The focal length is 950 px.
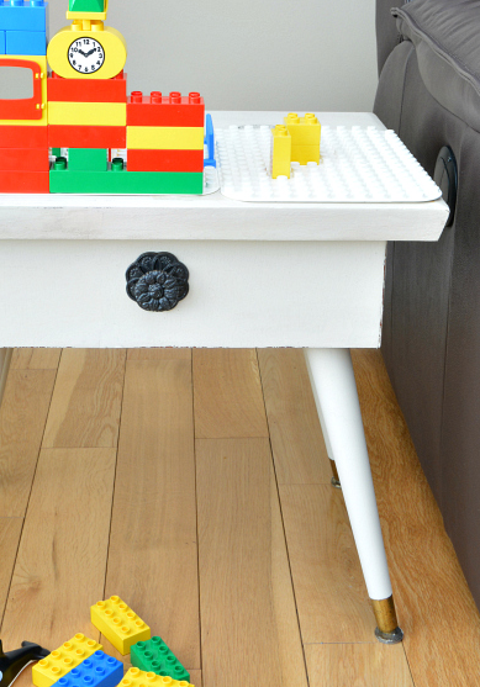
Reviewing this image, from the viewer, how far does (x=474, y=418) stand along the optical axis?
2.82 feet

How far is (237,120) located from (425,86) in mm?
216

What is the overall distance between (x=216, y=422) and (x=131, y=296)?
1.82 feet

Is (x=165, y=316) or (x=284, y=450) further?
(x=284, y=450)

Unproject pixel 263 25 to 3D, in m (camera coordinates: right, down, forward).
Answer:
(0.04, -0.52, 1.52)

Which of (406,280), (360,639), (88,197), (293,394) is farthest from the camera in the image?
(293,394)

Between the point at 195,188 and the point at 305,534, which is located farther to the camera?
the point at 305,534

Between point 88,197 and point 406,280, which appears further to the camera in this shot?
point 406,280

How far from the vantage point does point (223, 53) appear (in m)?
1.53

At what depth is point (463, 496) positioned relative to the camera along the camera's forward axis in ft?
3.01

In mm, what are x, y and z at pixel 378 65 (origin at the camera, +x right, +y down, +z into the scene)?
(215, -430, 1457)

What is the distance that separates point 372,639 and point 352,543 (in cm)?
15

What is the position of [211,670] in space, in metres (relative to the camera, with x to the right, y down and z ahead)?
(-0.03, 0.30, 0.89)

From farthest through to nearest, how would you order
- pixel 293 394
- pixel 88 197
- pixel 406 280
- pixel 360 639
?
pixel 293 394
pixel 406 280
pixel 360 639
pixel 88 197

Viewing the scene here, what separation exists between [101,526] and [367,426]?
0.40m

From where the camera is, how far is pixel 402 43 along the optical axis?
1.24 meters

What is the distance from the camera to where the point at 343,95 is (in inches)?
61.9

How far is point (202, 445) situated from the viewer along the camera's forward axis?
4.12 ft

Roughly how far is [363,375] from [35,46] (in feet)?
2.73

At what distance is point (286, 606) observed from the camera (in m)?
0.97

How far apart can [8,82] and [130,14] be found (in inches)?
8.9

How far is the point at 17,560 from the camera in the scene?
3.37ft

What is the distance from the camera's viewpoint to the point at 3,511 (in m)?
1.11
